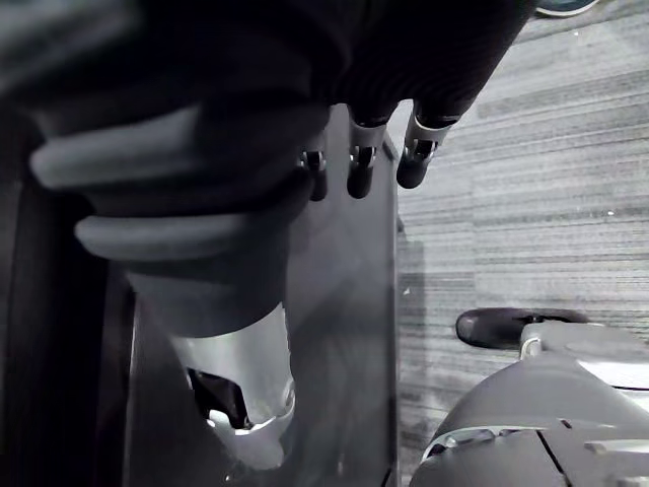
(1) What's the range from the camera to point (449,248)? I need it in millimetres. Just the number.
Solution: 596
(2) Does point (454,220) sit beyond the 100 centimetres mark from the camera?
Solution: No.
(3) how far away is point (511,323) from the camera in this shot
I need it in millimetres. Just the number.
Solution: 516
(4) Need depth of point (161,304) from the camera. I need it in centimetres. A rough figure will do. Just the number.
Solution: 6
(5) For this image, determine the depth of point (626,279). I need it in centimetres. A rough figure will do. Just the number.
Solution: 48
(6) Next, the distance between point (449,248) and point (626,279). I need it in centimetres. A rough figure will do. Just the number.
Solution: 26
